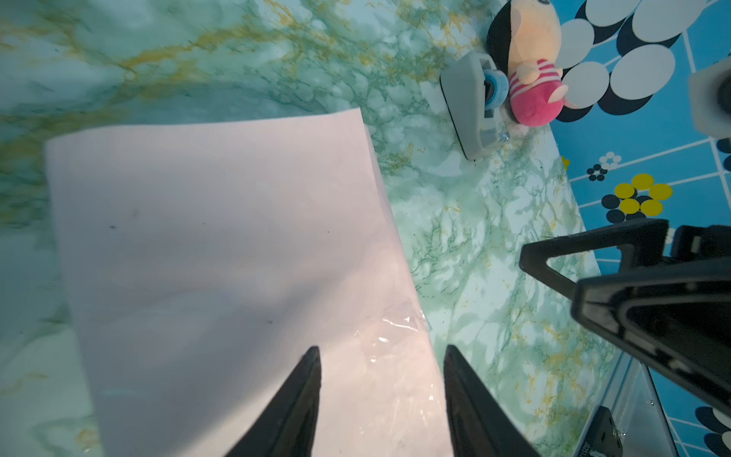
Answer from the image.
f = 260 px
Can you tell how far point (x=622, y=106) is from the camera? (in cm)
45.6 centimeters

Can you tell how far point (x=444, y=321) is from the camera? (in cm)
26.8 centimeters

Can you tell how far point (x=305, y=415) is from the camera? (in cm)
7.8 centimeters

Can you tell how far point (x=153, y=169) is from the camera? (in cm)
12.2 centimeters

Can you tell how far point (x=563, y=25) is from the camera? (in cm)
48.8 centimeters

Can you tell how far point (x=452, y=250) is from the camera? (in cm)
29.4 centimeters

